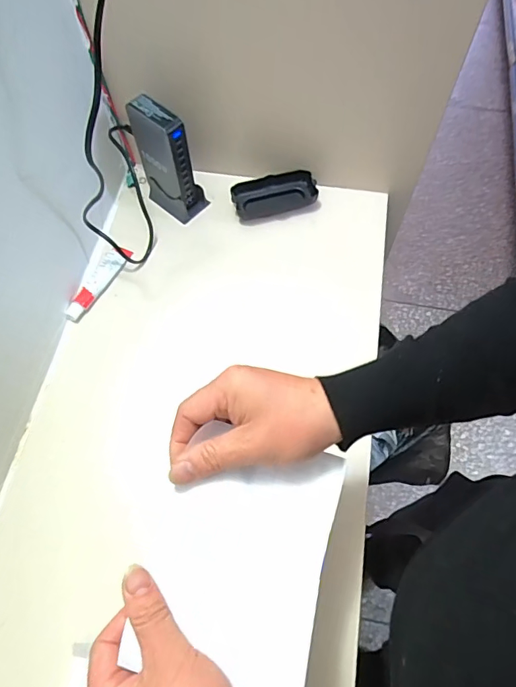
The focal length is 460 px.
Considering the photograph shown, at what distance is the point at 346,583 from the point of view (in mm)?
457

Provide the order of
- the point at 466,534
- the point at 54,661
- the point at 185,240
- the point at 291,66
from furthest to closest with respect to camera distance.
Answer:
the point at 185,240, the point at 291,66, the point at 54,661, the point at 466,534

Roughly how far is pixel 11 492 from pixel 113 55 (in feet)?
1.580

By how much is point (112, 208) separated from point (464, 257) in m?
1.401

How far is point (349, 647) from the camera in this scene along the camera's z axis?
429mm

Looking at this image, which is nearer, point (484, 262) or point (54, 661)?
point (54, 661)

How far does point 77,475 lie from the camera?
0.509 metres

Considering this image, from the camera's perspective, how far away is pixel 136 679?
0.878ft

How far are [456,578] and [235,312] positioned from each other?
1.433 feet

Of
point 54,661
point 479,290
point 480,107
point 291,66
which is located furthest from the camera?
point 480,107

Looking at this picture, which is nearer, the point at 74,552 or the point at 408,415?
the point at 408,415

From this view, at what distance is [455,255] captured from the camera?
1.660 metres

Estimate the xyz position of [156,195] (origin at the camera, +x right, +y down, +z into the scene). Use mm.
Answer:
(-139, -202, 632)

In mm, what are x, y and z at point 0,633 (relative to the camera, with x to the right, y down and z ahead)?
(-231, 261, 418)

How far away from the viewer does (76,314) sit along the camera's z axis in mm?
559

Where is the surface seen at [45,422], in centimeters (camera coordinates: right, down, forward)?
(-23.6, 8.8, 51.7)

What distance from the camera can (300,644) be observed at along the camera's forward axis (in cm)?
29.6

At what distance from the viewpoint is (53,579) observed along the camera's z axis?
0.454 meters

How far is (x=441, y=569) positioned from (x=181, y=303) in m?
0.429

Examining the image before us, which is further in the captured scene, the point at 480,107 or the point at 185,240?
the point at 480,107

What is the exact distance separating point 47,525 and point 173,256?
1.122ft

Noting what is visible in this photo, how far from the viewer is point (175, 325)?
23.78 inches

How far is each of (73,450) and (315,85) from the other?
1.661ft
